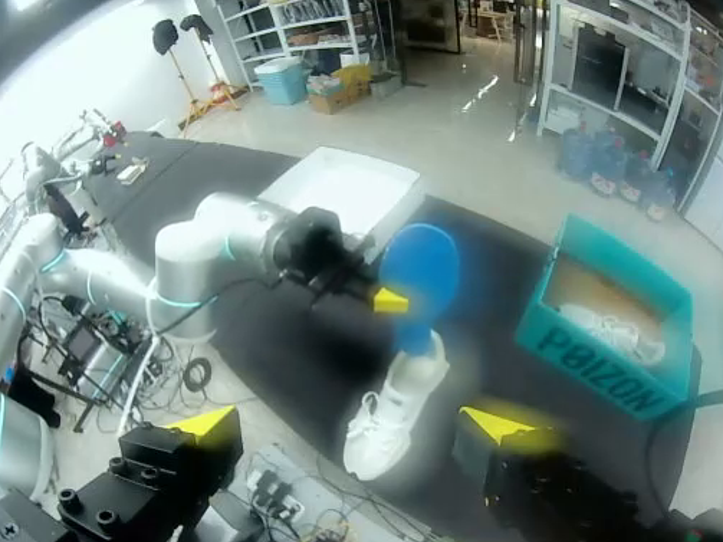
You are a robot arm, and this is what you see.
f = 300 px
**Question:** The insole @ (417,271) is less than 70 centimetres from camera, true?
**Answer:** yes

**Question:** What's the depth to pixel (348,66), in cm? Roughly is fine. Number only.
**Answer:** 283

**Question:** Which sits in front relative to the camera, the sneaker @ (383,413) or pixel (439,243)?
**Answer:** pixel (439,243)

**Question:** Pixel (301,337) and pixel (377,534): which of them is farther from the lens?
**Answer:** pixel (377,534)

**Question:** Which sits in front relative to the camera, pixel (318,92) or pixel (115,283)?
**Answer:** pixel (115,283)

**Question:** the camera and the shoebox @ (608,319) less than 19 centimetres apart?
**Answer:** no

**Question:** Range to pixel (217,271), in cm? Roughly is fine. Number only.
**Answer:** 43

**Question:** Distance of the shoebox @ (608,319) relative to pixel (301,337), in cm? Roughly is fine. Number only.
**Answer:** 68

